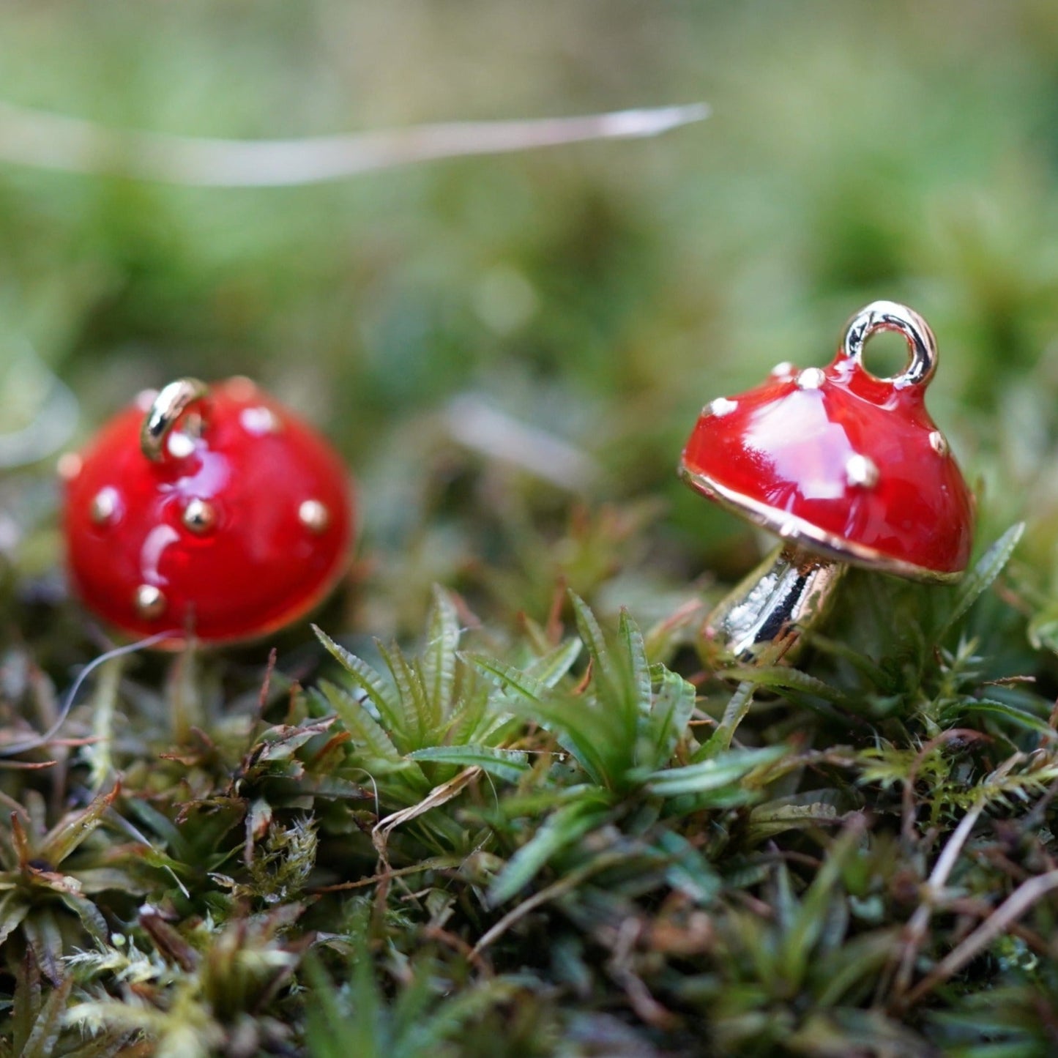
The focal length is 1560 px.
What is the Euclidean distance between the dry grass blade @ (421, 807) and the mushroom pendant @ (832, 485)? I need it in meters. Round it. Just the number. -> 0.02
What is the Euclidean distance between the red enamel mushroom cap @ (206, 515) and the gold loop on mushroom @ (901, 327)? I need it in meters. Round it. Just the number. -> 0.03
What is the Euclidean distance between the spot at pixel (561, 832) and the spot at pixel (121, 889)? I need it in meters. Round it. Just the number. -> 0.02
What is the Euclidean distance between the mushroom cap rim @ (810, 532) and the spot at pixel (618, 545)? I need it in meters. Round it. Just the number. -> 0.02
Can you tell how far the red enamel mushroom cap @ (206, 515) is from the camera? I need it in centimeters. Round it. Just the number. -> 7
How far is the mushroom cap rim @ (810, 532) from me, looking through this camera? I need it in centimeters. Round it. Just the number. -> 6
